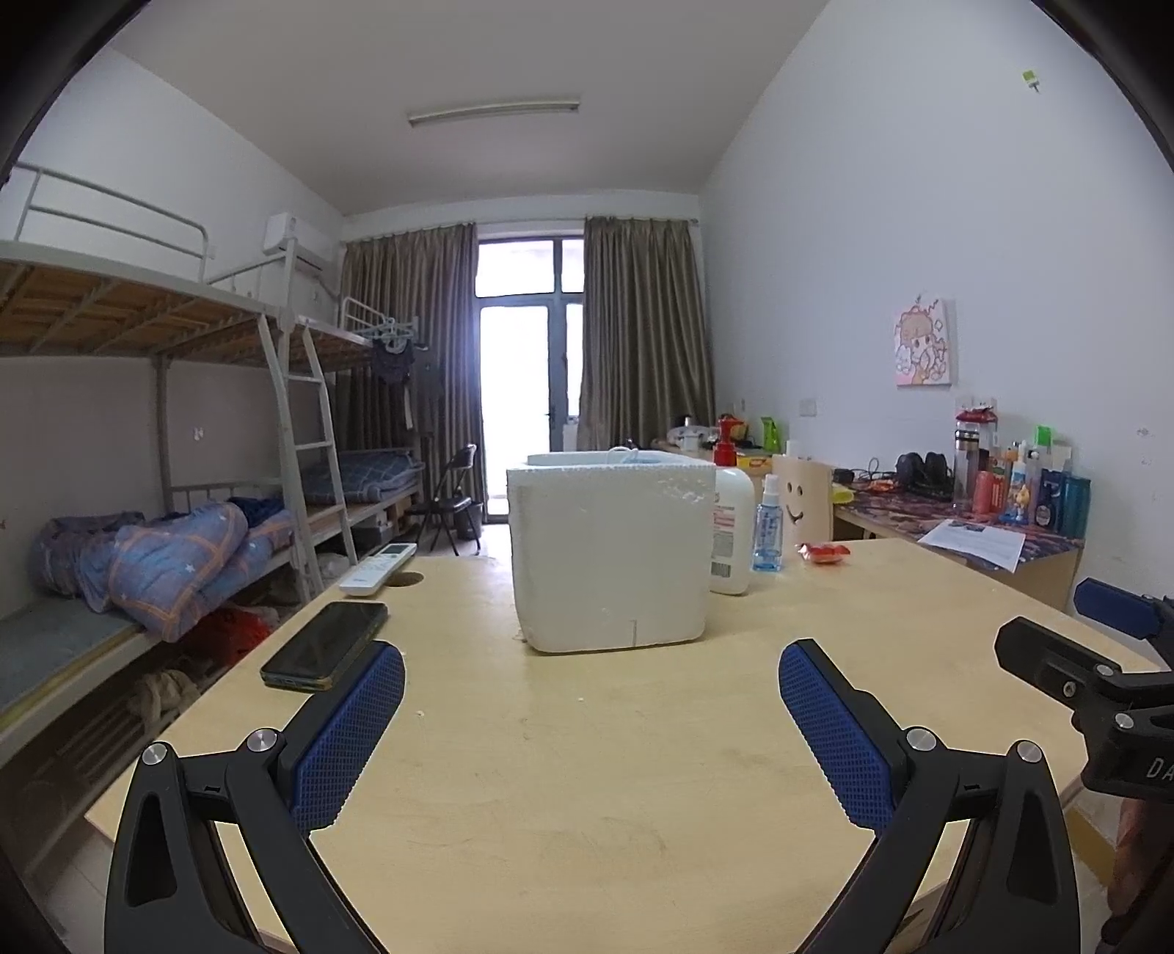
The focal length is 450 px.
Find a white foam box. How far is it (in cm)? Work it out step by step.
Pixel: (613, 551)
Edges: (512, 555), (711, 545)
Size in pixels = sqrt((711 - 512)^2 + (555 - 545)^2) = 199 px
Actual size ≈ 16.5 cm
Distance from the camera = focal length * actual size / size in pixels = 450 * 16.5 / 199 = 37.3 cm
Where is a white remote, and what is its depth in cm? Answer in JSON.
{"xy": [378, 567], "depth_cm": 54.4}
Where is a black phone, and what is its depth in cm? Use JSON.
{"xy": [326, 646], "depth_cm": 34.5}
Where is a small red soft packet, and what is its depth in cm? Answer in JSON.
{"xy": [825, 553], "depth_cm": 57.6}
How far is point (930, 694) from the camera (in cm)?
26.4
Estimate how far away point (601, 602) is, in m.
0.372
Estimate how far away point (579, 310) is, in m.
3.720
